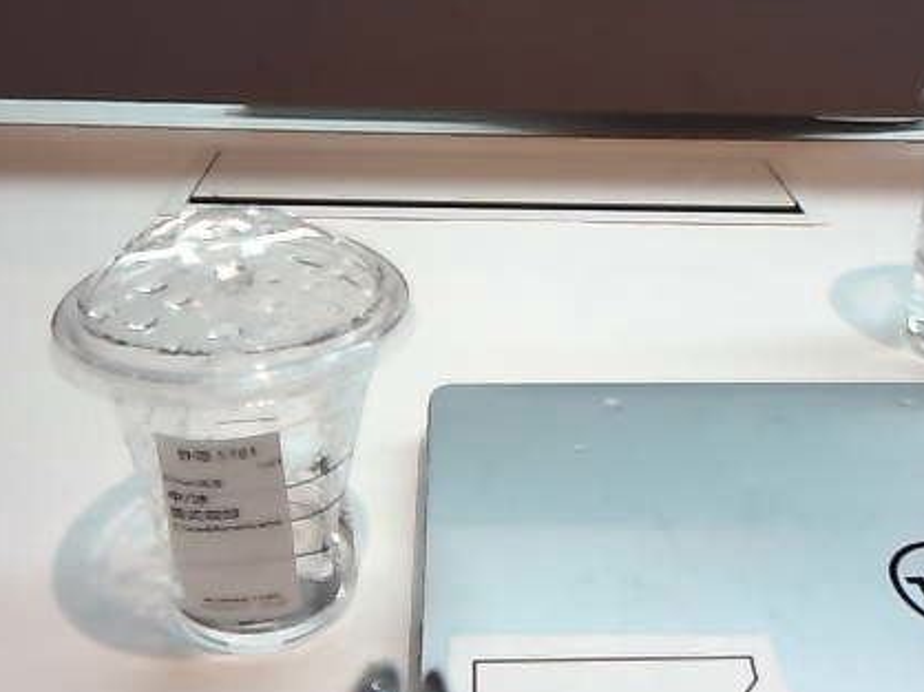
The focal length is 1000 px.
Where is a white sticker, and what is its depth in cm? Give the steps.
Pixel: (224, 487)
Edges: (171, 535), (287, 519)
Span in the image = √((287 - 171)² + (535 - 519)²) = 117 px
Real span ≈ 3.2 cm
Depth = focal length · real span / span in the image = 1000 · 3.2 / 117 = 27.4 cm
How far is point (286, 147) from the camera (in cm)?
69.6
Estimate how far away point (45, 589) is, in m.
0.32
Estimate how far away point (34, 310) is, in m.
0.48
